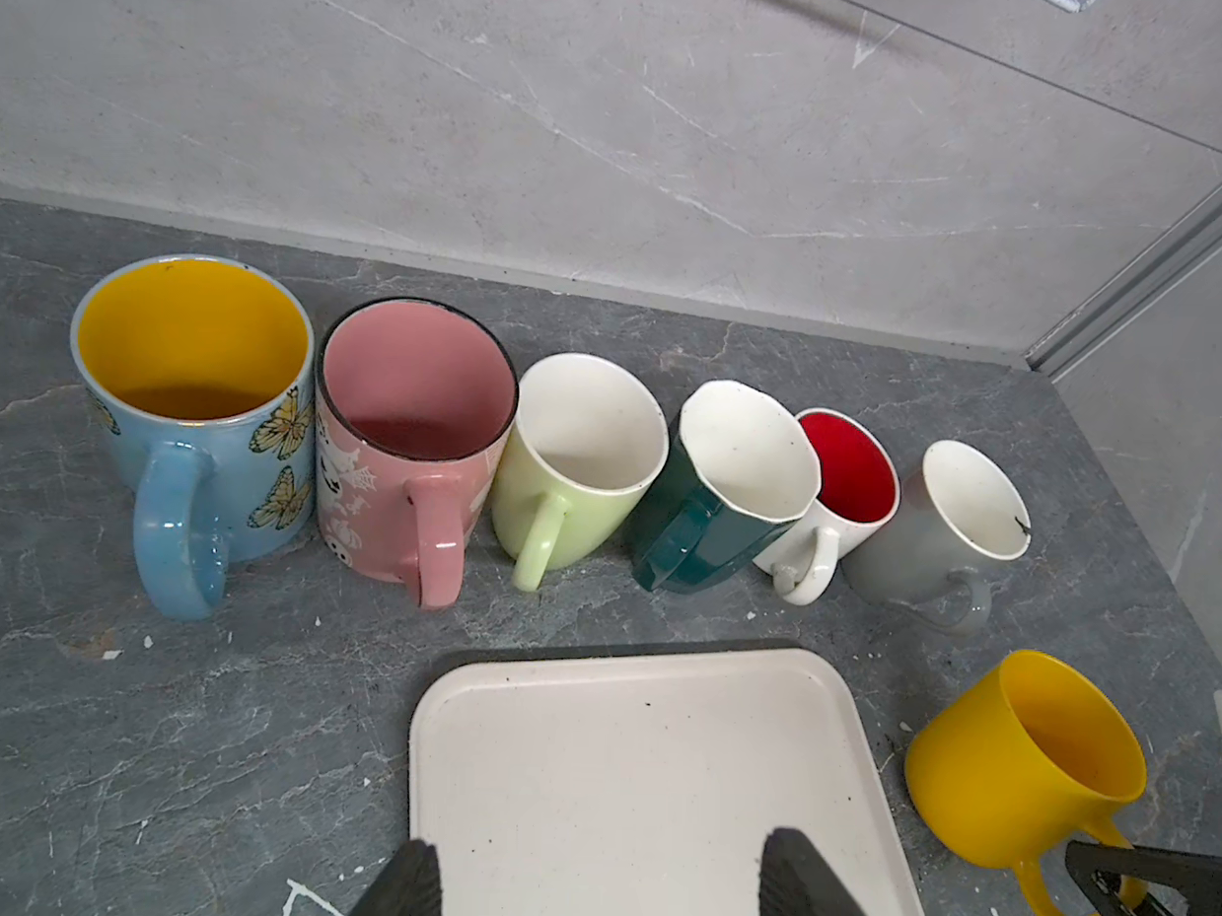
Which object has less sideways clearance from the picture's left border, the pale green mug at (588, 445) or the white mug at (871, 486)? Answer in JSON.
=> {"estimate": "the pale green mug"}
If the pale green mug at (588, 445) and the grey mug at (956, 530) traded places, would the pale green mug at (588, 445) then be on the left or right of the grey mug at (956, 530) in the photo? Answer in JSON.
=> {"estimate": "right"}
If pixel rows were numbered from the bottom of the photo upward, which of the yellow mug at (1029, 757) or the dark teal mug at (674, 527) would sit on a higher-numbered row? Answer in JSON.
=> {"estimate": "the dark teal mug"}
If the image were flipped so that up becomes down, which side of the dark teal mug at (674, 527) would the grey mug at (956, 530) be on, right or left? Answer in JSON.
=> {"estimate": "right"}
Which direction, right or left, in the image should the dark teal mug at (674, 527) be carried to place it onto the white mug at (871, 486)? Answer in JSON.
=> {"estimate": "right"}
